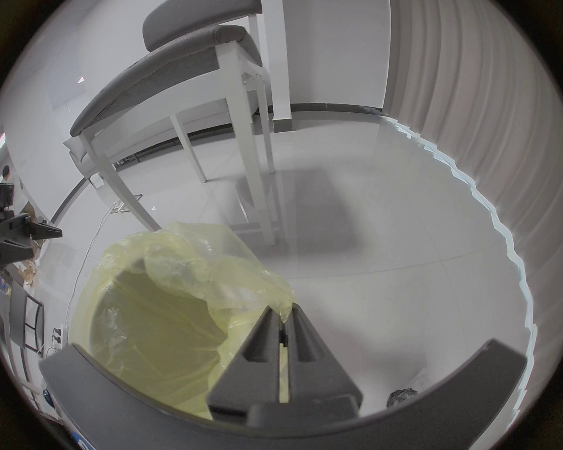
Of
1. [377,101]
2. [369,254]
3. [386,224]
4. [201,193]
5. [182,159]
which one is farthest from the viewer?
[377,101]

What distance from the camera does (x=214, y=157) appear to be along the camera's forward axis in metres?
0.84

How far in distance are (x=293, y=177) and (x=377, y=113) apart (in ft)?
5.72

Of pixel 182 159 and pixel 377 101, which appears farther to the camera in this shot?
pixel 377 101

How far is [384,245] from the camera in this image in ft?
1.27

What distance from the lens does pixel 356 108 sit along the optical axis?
53.75 inches

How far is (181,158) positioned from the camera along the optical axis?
36.56 inches

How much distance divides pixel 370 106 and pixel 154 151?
2.48m

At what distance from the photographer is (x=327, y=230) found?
43.8 cm

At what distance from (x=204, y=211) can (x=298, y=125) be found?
1.02 meters

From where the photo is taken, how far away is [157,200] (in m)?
0.63

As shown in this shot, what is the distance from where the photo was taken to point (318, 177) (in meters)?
0.61

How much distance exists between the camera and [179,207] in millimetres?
575

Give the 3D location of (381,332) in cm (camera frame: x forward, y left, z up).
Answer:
(25.2, -21.8, -23.4)

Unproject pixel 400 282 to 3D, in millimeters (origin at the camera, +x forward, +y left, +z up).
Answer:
(314, -303, -147)

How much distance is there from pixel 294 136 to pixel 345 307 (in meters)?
1.01

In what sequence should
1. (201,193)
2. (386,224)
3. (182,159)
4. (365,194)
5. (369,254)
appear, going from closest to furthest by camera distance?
(369,254), (386,224), (365,194), (201,193), (182,159)

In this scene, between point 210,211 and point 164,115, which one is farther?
point 210,211

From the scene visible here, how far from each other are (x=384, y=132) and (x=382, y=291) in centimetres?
131.2

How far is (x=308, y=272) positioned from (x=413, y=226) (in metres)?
0.40

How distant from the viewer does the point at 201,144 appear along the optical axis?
1.05m

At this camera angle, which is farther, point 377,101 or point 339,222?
point 377,101

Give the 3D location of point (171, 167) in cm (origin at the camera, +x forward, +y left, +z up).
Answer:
(86.3, 75.3, 39.8)
